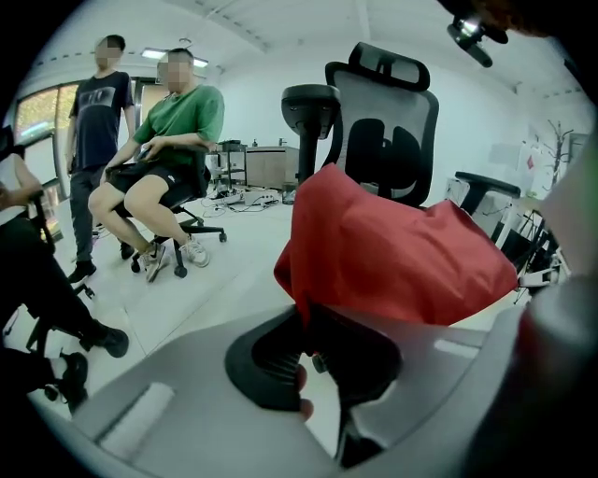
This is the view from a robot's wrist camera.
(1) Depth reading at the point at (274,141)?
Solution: Roughly 2.09 m
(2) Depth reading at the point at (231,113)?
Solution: Roughly 2.07 m
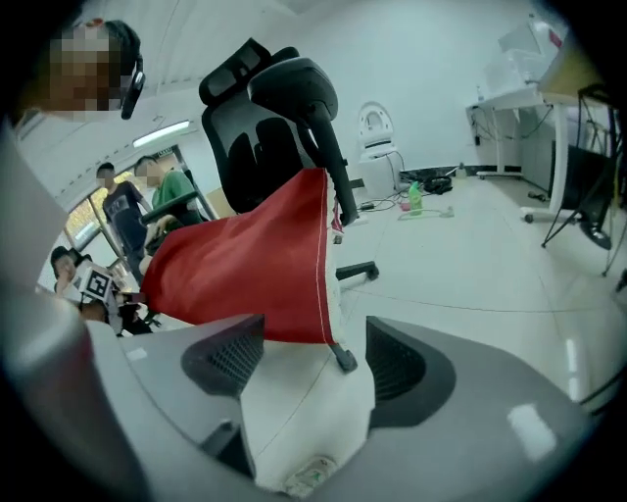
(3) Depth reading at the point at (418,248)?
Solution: Roughly 0.63 m
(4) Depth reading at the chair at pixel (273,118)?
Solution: Roughly 0.39 m
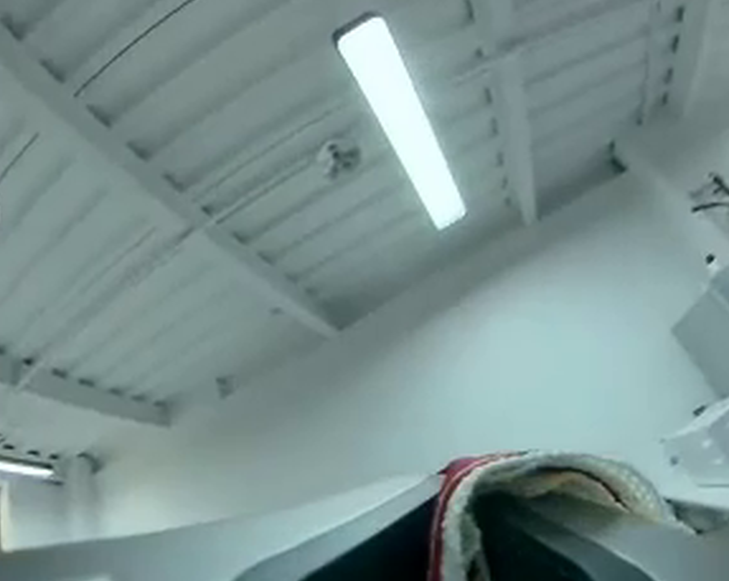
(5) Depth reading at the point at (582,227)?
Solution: Roughly 2.34 m
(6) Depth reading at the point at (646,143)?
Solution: Roughly 2.20 m
